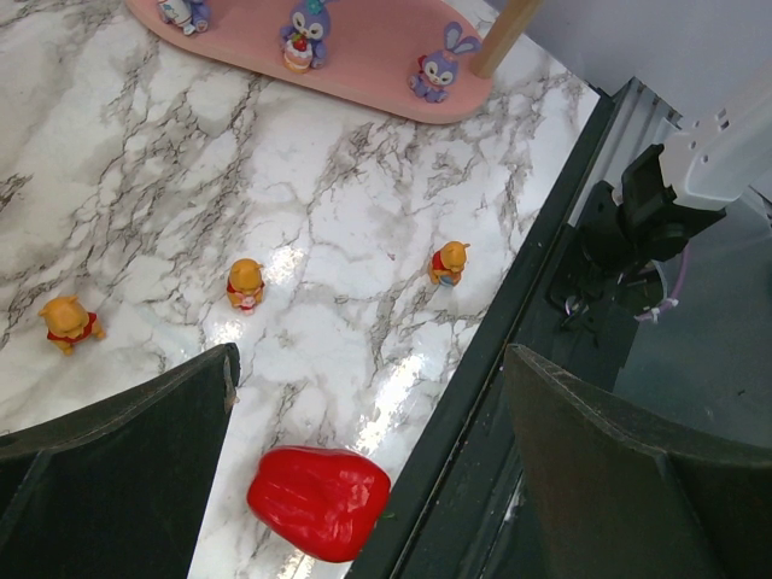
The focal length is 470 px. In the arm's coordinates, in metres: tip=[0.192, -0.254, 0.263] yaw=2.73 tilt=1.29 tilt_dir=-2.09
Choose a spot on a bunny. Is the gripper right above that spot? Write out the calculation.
Bunny: pixel (438, 72)
Where the gripper would land: (275, 436)
Gap right in the picture: about 0.118 m
Gap up in the picture: about 0.337 m
Picture right, in the arm's axes = (cos(yaw), sin(yaw)) = (cos(2.73), sin(2.73)) = (-0.916, 0.400)
Picture up, in the arm's axes = (-sin(yaw), cos(yaw)) = (-0.400, -0.916)
Move = gap right * picture right + gap up * picture up = 0.118 * (-0.916, 0.400) + 0.337 * (-0.400, -0.916) = (-0.243, -0.261) m
Goal = tip + move = (0.192, -0.254) + (-0.243, -0.261) = (-0.051, -0.515) m
Length of the move = sqrt((-0.243)^2 + (-0.261)^2) = 0.357 m
Lined up (within 0.02 m)? 0.357 >= 0.02, so no
